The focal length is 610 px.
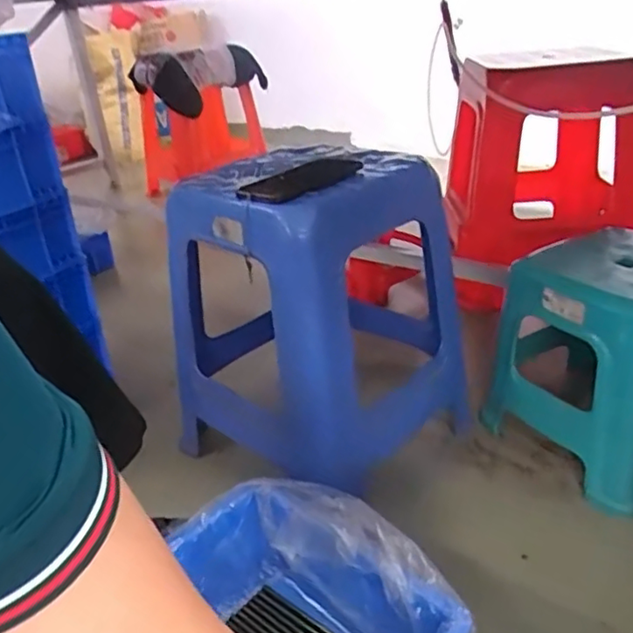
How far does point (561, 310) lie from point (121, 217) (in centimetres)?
132.2

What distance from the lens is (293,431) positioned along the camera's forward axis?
0.816 m

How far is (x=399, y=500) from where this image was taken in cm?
84.5

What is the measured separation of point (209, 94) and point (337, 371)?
6.697 ft

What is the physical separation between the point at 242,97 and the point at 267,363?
1501mm

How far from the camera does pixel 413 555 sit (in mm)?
607

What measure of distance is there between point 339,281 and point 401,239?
0.820m

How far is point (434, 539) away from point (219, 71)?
1986 mm

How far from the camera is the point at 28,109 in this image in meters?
0.820

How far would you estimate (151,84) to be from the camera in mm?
2125

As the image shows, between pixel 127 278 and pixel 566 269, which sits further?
pixel 127 278

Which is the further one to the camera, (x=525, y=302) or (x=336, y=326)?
(x=525, y=302)

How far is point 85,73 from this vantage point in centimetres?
261.6

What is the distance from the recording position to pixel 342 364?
0.741m

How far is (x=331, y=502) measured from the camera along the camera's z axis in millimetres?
708

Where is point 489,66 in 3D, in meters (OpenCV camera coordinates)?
(0.346, -0.501, 1.230)

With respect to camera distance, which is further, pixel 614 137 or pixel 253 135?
pixel 253 135

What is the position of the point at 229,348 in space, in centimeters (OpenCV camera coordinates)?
(-14.8, 5.4, 104.4)

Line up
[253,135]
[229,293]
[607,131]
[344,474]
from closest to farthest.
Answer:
1. [344,474]
2. [607,131]
3. [229,293]
4. [253,135]

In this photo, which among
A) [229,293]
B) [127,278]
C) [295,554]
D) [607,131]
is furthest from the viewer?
[127,278]

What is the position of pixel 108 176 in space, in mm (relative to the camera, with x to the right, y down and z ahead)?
(-880, -595, 2601)

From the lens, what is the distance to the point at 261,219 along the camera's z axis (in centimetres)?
69.8

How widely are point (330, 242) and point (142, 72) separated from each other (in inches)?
71.97
